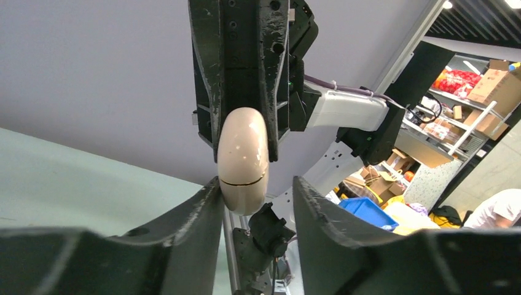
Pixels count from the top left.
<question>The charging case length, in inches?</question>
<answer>about 2.0 in</answer>
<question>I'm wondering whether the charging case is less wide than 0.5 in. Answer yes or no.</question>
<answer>no</answer>
